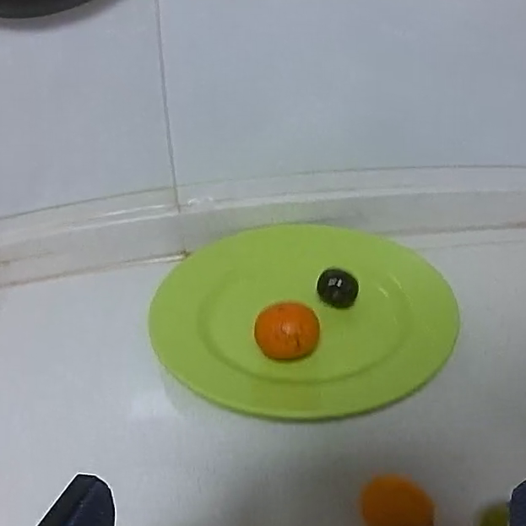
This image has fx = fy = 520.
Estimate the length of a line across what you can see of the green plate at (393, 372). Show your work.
Physical size ≈ 21.6 cm
Edges: (147, 322), (460, 322)
Apparent size = 460 - 147 = 313 px
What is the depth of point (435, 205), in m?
0.468
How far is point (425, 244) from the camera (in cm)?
46.9
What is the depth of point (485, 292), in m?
0.412
